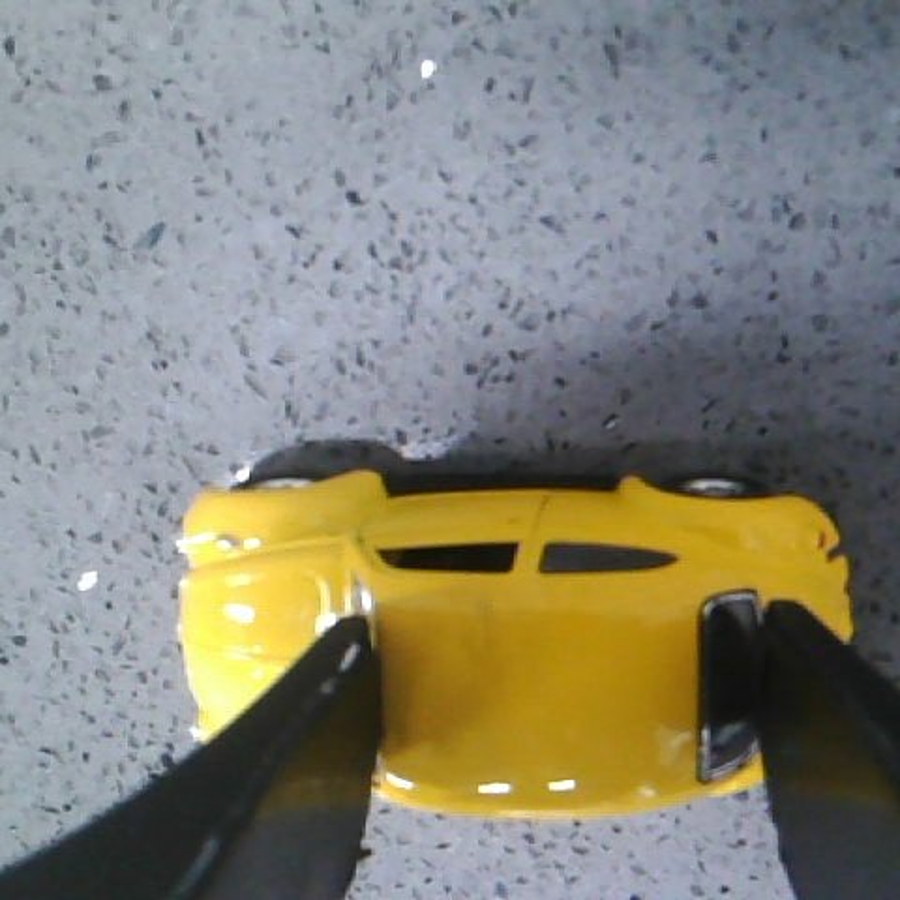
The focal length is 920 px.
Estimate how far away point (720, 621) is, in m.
0.113
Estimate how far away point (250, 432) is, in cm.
15.8
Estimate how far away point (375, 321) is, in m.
0.153
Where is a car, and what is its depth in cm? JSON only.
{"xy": [563, 629], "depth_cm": 11.1}
